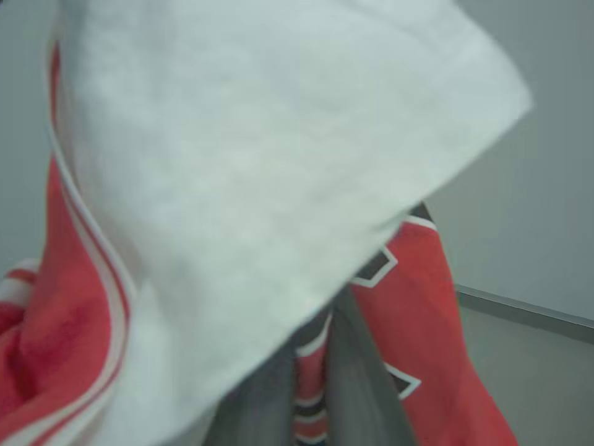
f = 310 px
Let me know whether the spot at pixel (544, 235) is farther from the camera than 32 centimeters. (Y/N)
Y
Please determine how far apart the spot at pixel (566, 350) and the spot at pixel (461, 222) are.
33.8 centimeters
In this picture, how far from the camera is the spot at pixel (461, 222)?
58.9 centimeters
How far back from the lens is the spot at pixel (516, 186)?
50.7 centimeters
